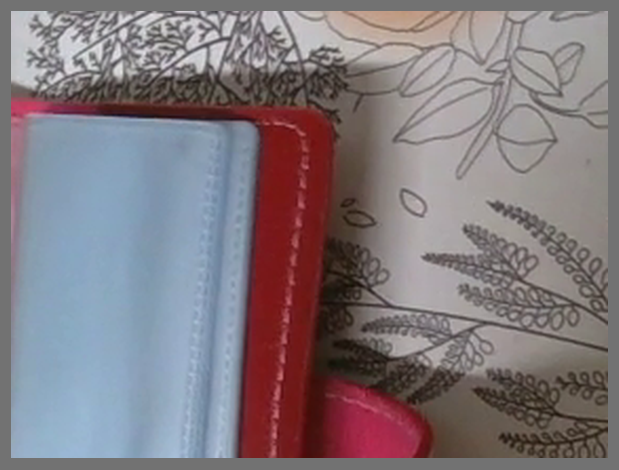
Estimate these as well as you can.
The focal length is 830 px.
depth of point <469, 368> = 12.6 cm.
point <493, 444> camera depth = 12.4 cm.
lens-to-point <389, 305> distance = 13.3 cm.
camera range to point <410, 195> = 13.1 cm.
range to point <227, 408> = 13.3 cm.
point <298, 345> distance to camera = 12.9 cm.
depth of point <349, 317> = 13.8 cm.
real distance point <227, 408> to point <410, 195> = 4.5 cm.
